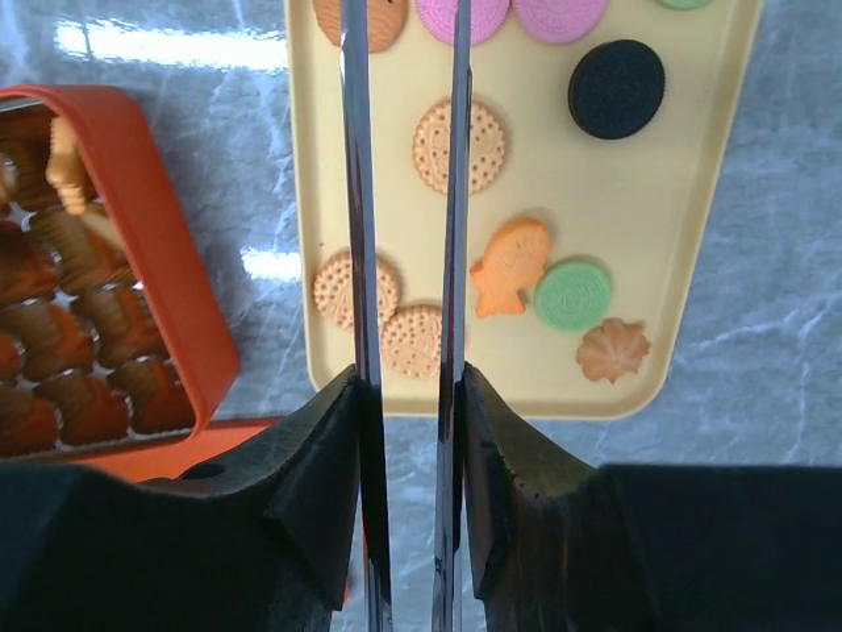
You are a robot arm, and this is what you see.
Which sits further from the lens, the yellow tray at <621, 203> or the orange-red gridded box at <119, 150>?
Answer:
The yellow tray.
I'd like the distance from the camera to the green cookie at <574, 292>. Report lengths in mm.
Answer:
298 mm.
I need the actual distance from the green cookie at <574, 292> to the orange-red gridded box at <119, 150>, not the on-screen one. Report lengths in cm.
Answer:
24 cm.
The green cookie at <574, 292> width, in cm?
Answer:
4 cm.
